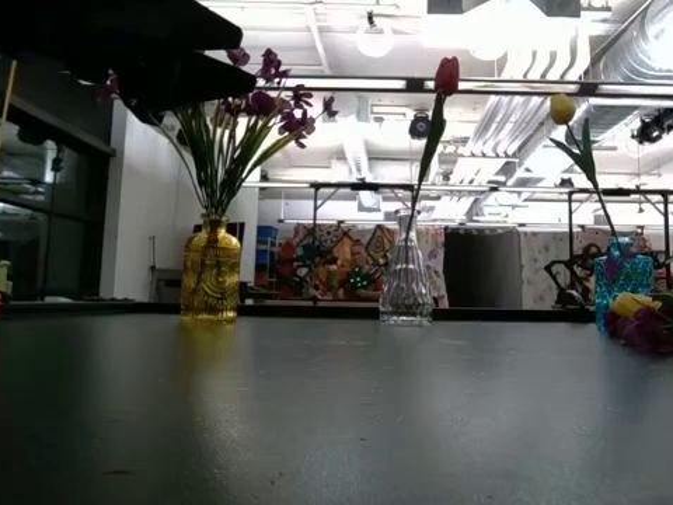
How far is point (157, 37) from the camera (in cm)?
23.9
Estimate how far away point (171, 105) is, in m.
0.316
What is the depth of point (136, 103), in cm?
32.4
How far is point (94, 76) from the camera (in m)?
0.290
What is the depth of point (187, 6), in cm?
24.5
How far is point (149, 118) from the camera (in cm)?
33.5
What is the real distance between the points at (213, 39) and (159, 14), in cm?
2.8
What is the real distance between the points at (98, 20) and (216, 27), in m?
0.055
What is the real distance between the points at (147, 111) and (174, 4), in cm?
11.1
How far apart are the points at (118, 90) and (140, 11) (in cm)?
10.5
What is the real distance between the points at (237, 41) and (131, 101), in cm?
12.1
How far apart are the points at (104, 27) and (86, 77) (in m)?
0.079
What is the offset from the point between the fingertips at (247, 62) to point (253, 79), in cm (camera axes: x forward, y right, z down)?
2.4, -0.4, 0.1
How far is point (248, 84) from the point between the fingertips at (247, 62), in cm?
2.5
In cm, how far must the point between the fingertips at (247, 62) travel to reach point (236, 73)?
2.7
